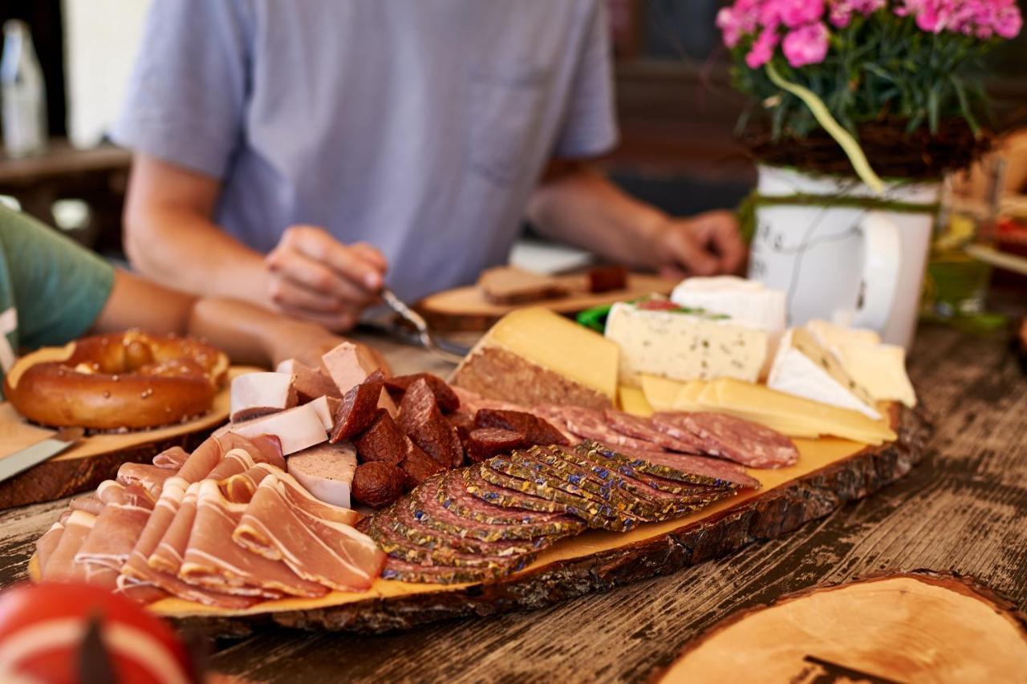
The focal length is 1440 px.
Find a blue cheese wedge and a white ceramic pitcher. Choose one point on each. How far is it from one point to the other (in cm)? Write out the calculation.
Blue cheese wedge: pixel (684, 345), depth ≈ 97.8 cm
White ceramic pitcher: pixel (843, 252), depth ≈ 109.9 cm
Difference across the image ≈ 15.3 cm
Depth difference = 109.9 - 97.8 = 12.1 cm
Straight-line distance = √(difference across the image² + depth difference²) = √(15.3² + 12.1²) = 19.5 cm
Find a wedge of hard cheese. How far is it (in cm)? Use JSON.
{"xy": [542, 362], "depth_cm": 94.9}
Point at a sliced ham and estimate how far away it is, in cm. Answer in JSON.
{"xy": [307, 541], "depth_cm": 72.1}
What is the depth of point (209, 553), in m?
0.695
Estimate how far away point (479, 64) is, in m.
1.411
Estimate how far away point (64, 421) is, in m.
0.875
